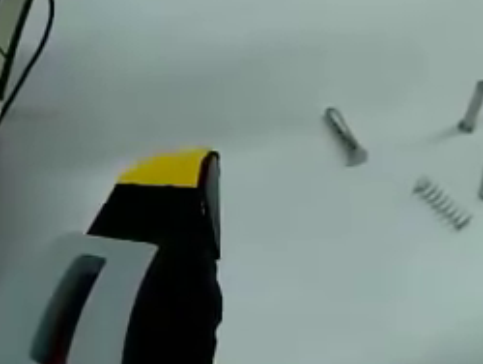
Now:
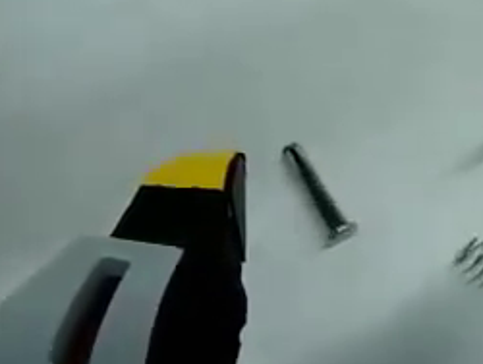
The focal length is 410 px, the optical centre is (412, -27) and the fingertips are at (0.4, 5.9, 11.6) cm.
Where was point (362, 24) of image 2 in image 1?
[381, 51]
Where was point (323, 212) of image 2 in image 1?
[347, 143]
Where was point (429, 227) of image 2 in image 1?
[402, 170]
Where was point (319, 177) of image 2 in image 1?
[344, 130]
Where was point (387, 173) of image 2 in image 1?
[383, 135]
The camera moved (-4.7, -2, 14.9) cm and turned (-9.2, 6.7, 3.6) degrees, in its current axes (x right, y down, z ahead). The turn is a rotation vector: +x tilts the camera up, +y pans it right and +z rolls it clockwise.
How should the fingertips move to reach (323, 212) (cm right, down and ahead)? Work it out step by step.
In image 1: (347, 143)
Lens distortion: too large to triangulate
Depth ≈ 17.7 cm
Right of the camera ≈ -4.5 cm
Down from the camera ≈ 11.9 cm
From the fingertips = (right, down, depth) - fingertips = (-4.5, 11.9, 17.7) - (0.4, 5.9, 11.6) = (-4.9, 6.0, 6.1) cm
Would closing now pinch that exact spot? no
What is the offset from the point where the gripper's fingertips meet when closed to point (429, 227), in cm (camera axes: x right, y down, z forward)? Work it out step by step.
In image 1: (402, 170)
Lens distortion: too large to triangulate
Depth ≈ 18.6 cm
Right of the camera ≈ 0.9 cm
Down from the camera ≈ 13.3 cm
From the fingertips = (right, down, depth) - fingertips = (0.9, 13.3, 18.6) - (0.4, 5.9, 11.6) = (0.5, 7.4, 7.0) cm
Would closing now pinch that exact spot? no
